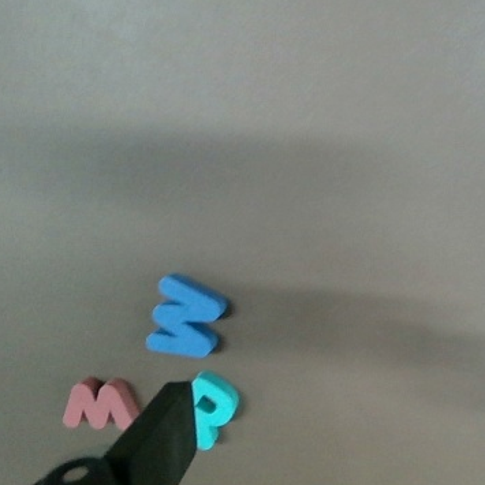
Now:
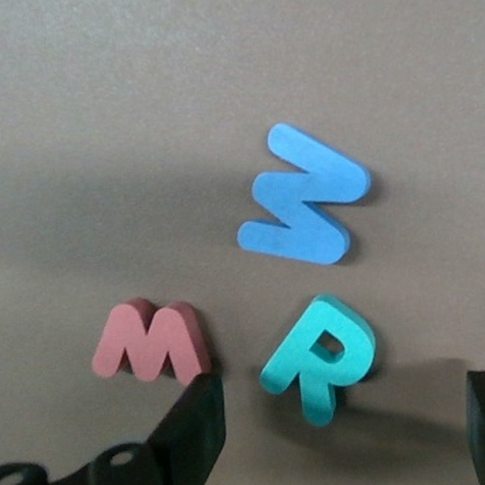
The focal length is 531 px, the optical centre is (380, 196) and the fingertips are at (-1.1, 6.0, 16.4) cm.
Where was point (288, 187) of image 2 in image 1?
[173, 314]
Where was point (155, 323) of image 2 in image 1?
[100, 394]
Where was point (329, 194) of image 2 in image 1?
[198, 318]
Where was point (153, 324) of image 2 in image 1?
[99, 395]
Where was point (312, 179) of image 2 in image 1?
[187, 309]
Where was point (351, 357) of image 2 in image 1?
[220, 409]
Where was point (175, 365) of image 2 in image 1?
[115, 418]
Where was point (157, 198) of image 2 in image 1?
[94, 319]
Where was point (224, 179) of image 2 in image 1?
[135, 306]
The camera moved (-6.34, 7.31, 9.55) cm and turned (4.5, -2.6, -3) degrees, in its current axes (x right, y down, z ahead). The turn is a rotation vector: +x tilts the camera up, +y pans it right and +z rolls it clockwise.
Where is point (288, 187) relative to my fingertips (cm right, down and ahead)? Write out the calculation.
Match in image 1: (173, 314)
Lens distortion: small
Corrected for the turn = (173, 314) rotated by (-4.5, 2.6, 3) degrees = (190, 346)
Parallax in y = 346 − 187 = 159 px
Pixels from centre = 346 − 196 = 150 px
Depth = (focal length × move down − pixels from centre × move ahead) / parallax = (531 × 7.31 − 150 × 9.55) / 159 = (3881.61 − 1432.5) / 159 = 2449.11 / 159 = 15.4 cm
Right of the camera = (x − centre x) × depth / focal length = (288 − 380) × 15.4 / 531 = -2.7 cm
Down from the camera = (y − centre y) × depth / focal length = (187 − 196) × 15.4 / 531 = -0.3 cm
Offset = (right, down, depth) − fingertips = (-2.7, -0.3, 15.4) − (-1.1, 6.0, 16.4) = (-1.6, -6.3, -1.0) cm
Between the fingers? no
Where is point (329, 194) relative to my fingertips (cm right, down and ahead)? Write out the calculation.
Match in image 1: (198, 318)
Lens distortion: small
Corrected for the turn = (198, 318) rotated by (-4.5, 2.6, 3) degrees = (214, 351)
Parallax in y = 351 − 194 = 157 px
Pixels from centre = 351 − 196 = 155 px
Depth = (focal length × move down − pixels from centre × move ahead) / parallax = (531 × 7.31 − 155 × 9.55) / 157 = (3881.61 − 1480.25) / 157 = 2401.36 / 157 = 15.3 cm
Right of the camera = (x − centre x) × depth / focal length = (329 − 380) × 15.3 / 531 = -1.5 cm
Down from the camera = (y − centre y) × depth / focal length = (194 − 196) × 15.3 / 531 = -0.1 cm
Offset = (right, down, depth) − fingertips = (-1.5, -0.1, 15.3) − (-1.1, 6.0, 16.4) = (-0.4, -6.1, -1.1) cm
Between the fingers? no
